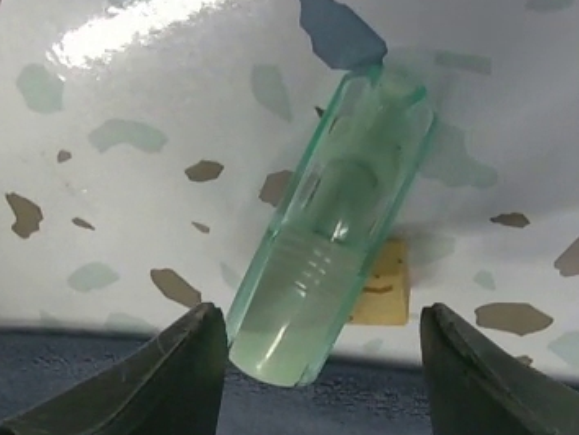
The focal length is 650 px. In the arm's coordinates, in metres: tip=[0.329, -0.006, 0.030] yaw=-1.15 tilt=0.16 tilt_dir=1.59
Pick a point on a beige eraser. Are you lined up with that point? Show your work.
Beige eraser: at (381, 304)
Where the gripper would land: (320, 311)
Offset right in the image ~ 0.013 m
Offset up in the image ~ -0.010 m
Image right, in the arm's axes = (cos(yaw), sin(yaw)) = (cos(-1.15), sin(-1.15)) = (0.408, -0.913)
Image up, in the arm's axes = (-sin(yaw), cos(yaw)) = (0.913, 0.408)
Move = offset right * image right + offset up * image up = 0.013 * (0.408, -0.913) + (-0.010) * (0.913, 0.408) = (-0.004, -0.016) m
Goal = tip + move = (0.329, -0.006) + (-0.004, -0.016) = (0.325, -0.022) m
Length of the move = sqrt((-0.004)**2 + (-0.016)**2) = 0.016 m
Lined up (within 0.02 m)? 0.016 < 0.02, so yes
